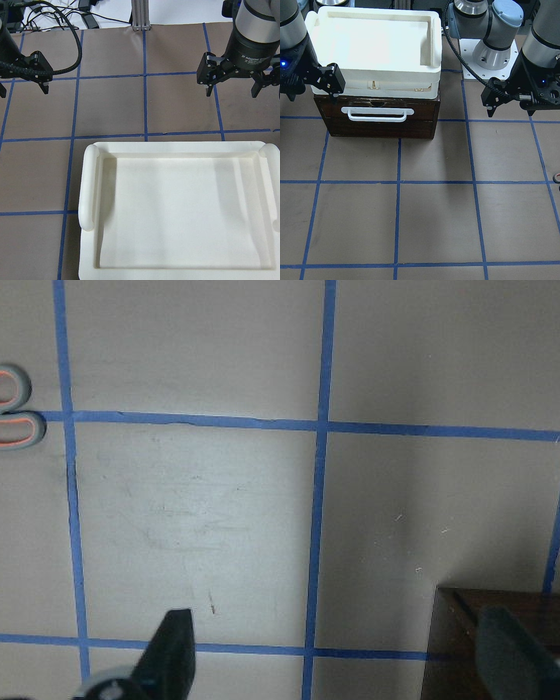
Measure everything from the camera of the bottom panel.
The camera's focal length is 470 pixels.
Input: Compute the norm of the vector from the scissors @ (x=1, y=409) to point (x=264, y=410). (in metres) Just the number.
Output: 0.241
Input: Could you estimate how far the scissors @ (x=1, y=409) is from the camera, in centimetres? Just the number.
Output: 44.5
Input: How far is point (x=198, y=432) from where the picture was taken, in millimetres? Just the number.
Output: 448
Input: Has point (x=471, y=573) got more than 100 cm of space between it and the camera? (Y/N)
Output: N.
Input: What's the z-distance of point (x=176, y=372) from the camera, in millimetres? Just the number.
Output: 438
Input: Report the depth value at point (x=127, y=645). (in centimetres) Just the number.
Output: 49.6
